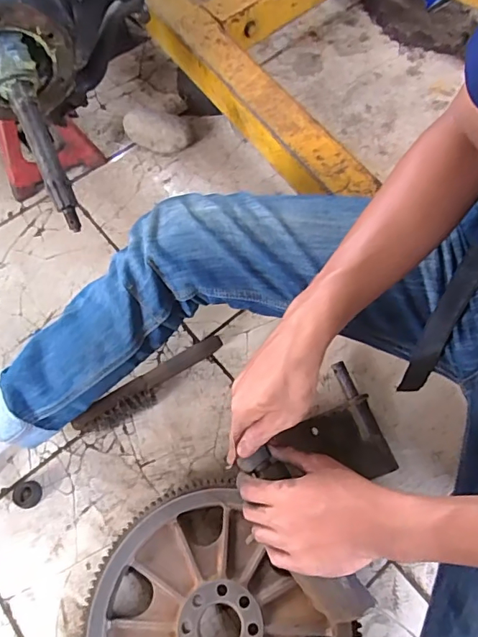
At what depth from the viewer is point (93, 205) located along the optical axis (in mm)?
860

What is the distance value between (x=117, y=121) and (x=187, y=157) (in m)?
0.175

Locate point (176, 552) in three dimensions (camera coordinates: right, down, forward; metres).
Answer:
(-0.077, 0.293, 0.597)

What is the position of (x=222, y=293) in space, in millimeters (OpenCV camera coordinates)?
(-18, -28, 529)

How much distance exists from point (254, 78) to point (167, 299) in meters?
0.422

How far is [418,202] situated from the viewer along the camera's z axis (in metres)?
0.368

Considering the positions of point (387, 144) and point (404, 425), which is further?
point (387, 144)

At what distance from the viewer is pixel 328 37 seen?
39.26 inches

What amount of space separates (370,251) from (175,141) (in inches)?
24.24

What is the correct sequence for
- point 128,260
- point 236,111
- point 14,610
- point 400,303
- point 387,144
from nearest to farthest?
point 400,303 → point 128,260 → point 14,610 → point 236,111 → point 387,144

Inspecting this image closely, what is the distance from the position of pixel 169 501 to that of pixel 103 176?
0.595 m

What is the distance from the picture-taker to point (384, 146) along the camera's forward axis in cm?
88.1

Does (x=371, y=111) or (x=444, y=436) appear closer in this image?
(x=444, y=436)

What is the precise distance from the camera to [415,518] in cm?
35.0

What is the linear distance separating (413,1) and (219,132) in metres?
0.529

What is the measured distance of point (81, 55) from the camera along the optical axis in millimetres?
968

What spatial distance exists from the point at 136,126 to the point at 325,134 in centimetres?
36.6

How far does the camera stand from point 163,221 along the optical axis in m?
0.540

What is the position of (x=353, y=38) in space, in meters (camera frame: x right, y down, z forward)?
(0.241, -0.590, 0.979)

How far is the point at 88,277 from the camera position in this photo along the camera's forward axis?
0.804 meters

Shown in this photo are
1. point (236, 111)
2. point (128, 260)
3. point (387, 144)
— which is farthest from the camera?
point (387, 144)

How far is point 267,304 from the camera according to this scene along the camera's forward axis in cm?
52.6

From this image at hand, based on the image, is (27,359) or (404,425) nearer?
(27,359)
